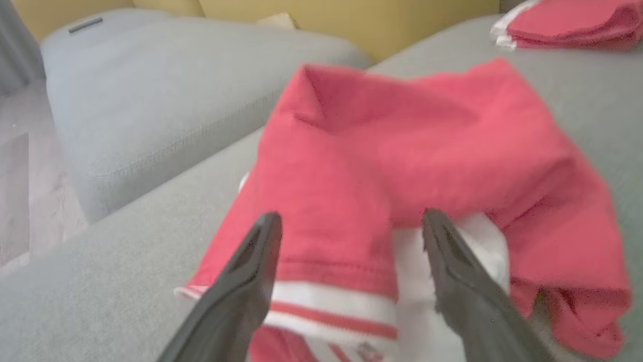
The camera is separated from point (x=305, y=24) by 90.5 cm.
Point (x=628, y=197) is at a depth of 20.3 cm.
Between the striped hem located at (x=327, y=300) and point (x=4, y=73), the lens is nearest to the striped hem located at (x=327, y=300).
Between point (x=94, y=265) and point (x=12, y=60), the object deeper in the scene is point (x=12, y=60).
